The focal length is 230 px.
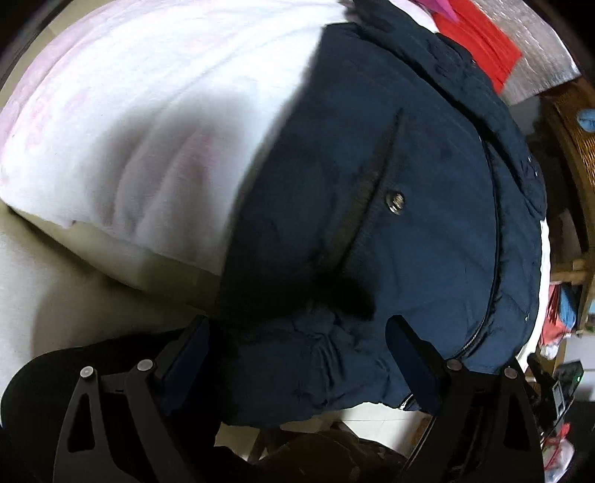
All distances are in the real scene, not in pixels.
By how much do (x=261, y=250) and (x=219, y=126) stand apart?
0.076 m

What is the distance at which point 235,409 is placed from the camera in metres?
0.102

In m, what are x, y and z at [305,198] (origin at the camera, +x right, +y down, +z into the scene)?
(0.004, -0.030, 0.119)

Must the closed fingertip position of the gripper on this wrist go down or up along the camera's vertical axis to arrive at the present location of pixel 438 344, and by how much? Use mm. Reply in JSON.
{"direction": "down", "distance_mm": 36}

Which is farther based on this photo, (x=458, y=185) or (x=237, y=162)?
(x=458, y=185)

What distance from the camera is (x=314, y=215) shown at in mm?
120

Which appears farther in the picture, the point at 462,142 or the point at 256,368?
the point at 462,142

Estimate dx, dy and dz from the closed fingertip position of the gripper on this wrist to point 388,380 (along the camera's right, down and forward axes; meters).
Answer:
(0.062, 0.051, 0.001)

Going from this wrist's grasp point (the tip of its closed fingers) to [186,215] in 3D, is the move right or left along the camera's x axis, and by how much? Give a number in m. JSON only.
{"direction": "left", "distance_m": 0.058}

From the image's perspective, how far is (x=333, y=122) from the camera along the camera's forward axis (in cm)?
12.7

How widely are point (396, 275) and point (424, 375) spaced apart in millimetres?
69

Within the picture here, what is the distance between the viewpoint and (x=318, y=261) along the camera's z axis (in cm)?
12.2

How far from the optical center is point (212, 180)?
0.110 m

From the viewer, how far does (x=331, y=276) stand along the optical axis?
0.123m

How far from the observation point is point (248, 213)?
11.6cm

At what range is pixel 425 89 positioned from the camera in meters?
0.144

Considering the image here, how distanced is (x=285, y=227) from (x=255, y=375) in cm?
8.0

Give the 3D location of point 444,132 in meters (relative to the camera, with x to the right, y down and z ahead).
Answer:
(0.125, -0.104, 0.144)

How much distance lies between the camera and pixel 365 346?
12.5cm

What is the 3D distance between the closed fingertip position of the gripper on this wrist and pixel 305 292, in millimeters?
18

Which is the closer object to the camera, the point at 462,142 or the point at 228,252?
the point at 228,252

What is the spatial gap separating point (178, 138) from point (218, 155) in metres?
0.029

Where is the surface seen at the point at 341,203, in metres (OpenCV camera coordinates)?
(0.024, -0.029, 0.123)

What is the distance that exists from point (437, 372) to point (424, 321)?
0.086 meters

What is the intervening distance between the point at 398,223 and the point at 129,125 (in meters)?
0.179
